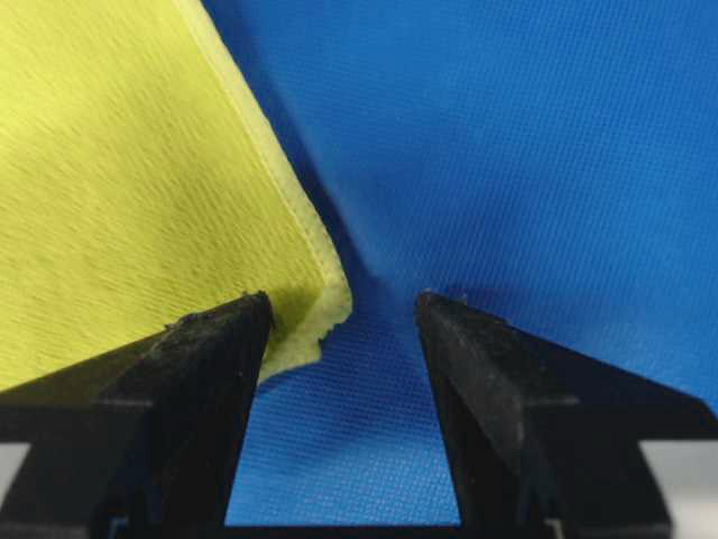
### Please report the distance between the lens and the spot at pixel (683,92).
181 mm

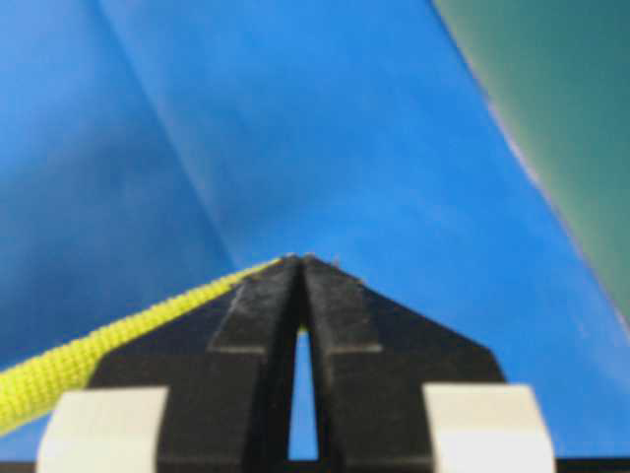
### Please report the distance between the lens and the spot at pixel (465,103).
369 mm

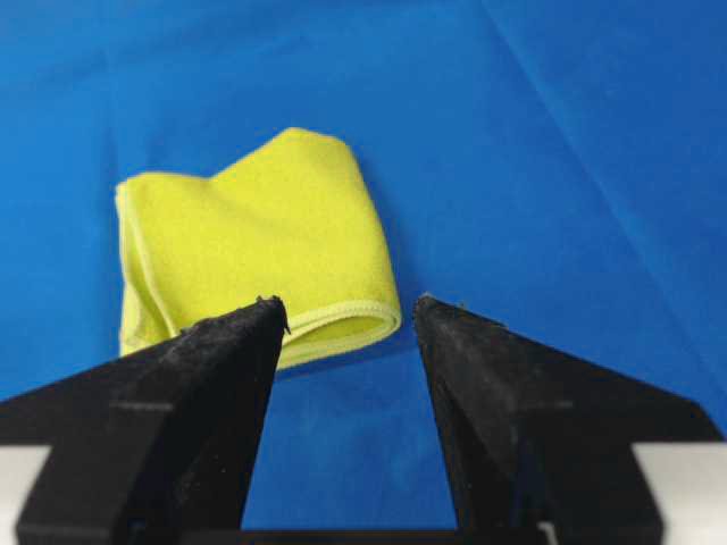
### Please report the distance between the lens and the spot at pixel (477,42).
532 mm

